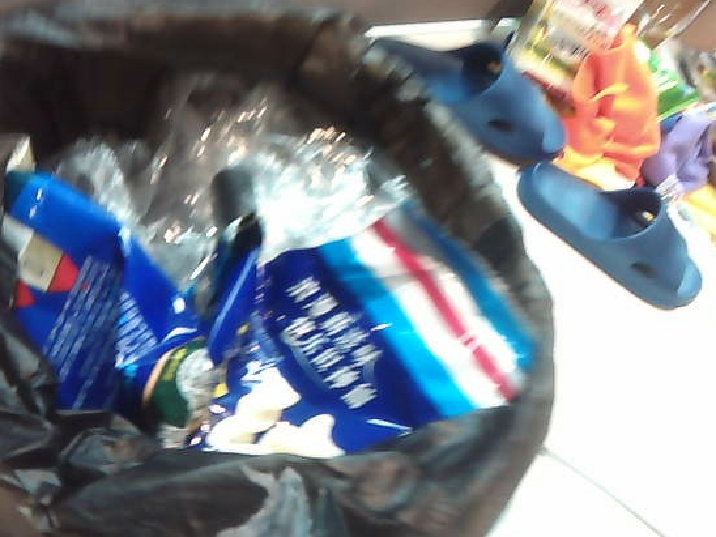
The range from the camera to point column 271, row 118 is 26.8 centimetres.
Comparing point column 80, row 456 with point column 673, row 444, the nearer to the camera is point column 80, row 456.
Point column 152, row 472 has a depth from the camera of 14.8 centimetres.
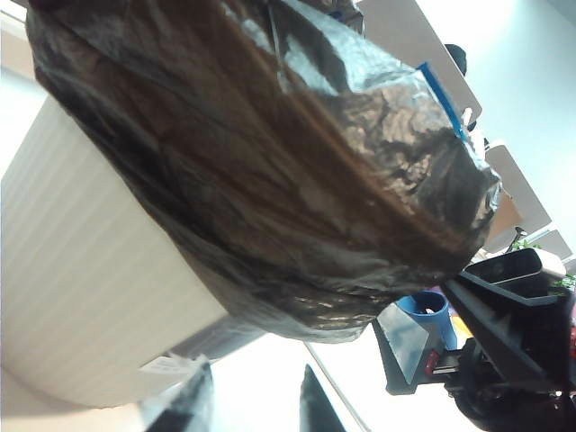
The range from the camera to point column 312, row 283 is 15.9 centimetres.
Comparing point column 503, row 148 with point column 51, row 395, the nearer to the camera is point column 51, row 395.
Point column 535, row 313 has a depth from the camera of 24.6 centimetres.
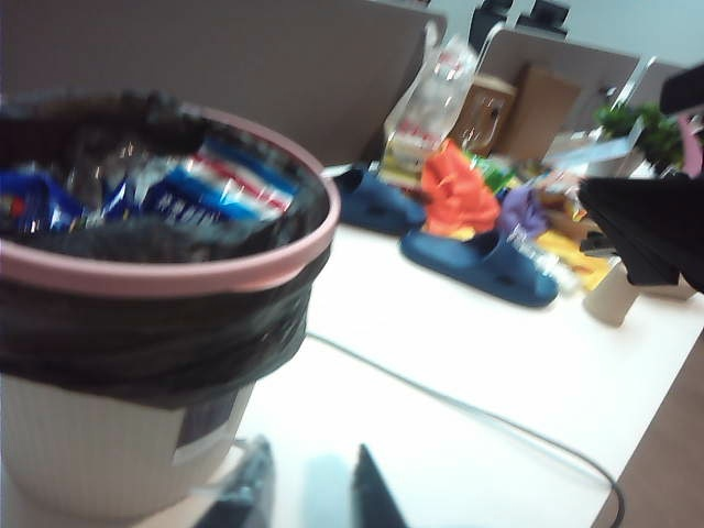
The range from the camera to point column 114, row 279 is 22.3 centimetres.
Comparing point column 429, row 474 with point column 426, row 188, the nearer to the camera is point column 429, row 474.
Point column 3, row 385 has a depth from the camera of 31.1 centimetres.
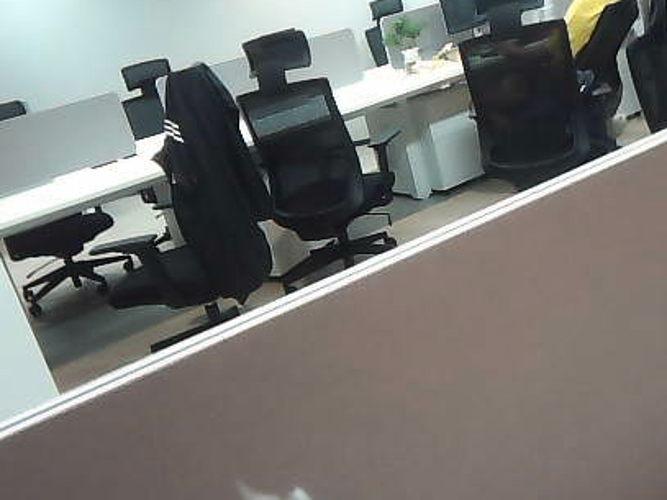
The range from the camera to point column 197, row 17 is 533.5 centimetres.
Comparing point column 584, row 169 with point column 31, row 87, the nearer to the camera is point column 584, row 169.
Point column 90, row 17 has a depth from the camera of 522.6 centimetres.
